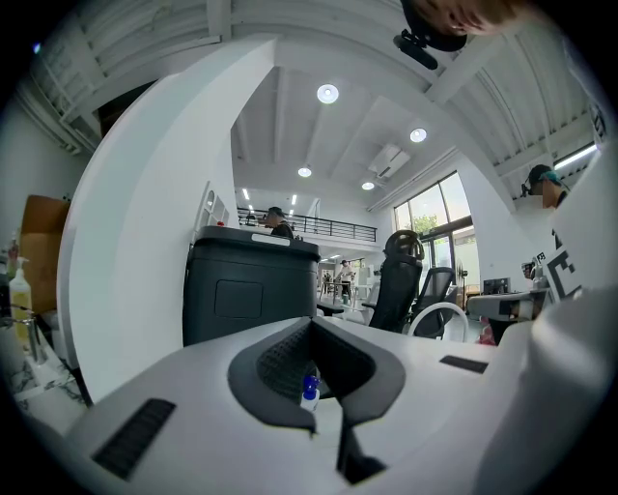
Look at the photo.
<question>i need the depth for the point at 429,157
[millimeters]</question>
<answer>3248 mm.</answer>
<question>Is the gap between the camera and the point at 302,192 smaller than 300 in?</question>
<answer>Yes.</answer>
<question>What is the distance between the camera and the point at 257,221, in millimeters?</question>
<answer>5186 mm.</answer>
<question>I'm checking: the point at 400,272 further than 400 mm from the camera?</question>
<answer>Yes.</answer>
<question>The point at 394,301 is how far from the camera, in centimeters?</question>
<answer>62.3 cm.</answer>
